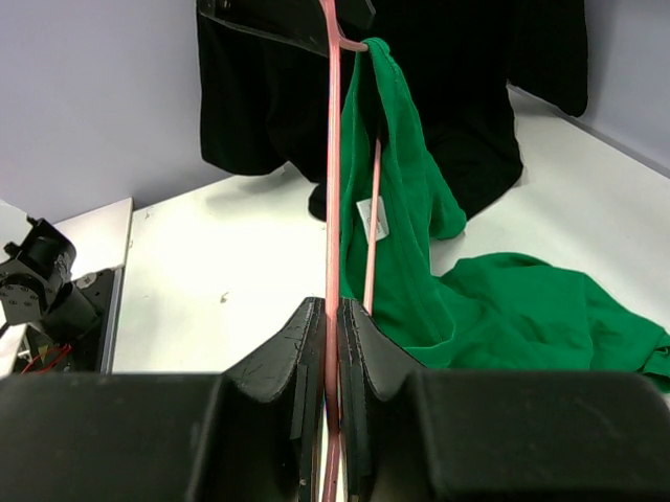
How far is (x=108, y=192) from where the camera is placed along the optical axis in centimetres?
72.2

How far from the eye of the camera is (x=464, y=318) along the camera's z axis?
14.28 inches

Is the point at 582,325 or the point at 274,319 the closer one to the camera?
the point at 582,325

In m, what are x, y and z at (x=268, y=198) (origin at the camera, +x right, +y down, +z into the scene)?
(-0.099, -0.080, 0.650)

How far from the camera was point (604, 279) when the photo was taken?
41.2 cm

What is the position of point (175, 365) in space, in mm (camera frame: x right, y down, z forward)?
(-172, 128, 452)

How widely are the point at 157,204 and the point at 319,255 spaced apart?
349mm

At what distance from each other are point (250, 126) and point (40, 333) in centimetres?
39.0

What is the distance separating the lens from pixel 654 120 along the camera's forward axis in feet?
1.738

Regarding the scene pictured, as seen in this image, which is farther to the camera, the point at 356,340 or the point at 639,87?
the point at 639,87

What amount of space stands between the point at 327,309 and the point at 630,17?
0.623 m

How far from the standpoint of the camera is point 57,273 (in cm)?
44.3

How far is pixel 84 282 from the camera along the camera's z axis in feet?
1.912

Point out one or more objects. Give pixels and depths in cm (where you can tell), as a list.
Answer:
- hanger rod [333, 157]
- shirt [503, 314]: 37.1 cm

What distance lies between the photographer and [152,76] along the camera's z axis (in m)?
0.622

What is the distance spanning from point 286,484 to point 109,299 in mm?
557

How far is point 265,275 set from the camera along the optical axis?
52.5cm
